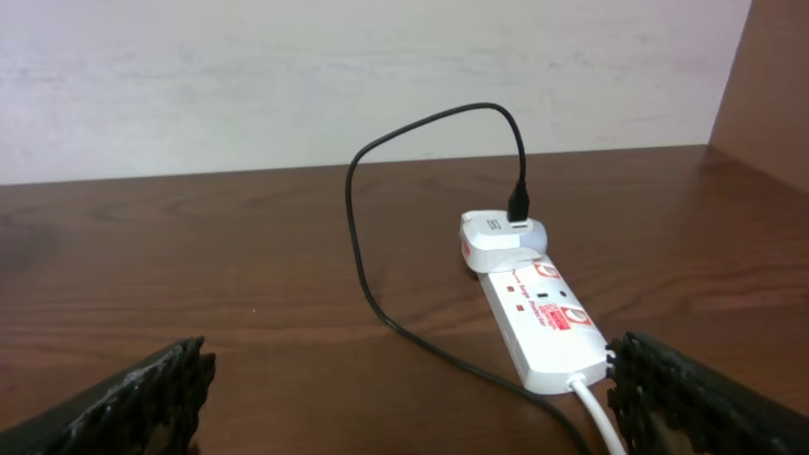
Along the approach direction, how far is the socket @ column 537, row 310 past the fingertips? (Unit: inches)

7.0 inches more.

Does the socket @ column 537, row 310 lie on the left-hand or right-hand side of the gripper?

The socket @ column 537, row 310? right.

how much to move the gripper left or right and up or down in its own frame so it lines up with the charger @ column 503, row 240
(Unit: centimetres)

You'd move 8.3 centimetres right and 8.0 centimetres down.

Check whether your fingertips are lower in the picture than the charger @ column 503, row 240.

Yes.

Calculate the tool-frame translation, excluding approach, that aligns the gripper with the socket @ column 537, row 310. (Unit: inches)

Move the gripper 3.9 inches right and 4.4 inches down.

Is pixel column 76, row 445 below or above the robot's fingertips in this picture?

In the picture, pixel column 76, row 445 is below the robot's fingertips.

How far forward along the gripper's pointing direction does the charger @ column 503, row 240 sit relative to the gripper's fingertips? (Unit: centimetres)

Still 23.0 centimetres.

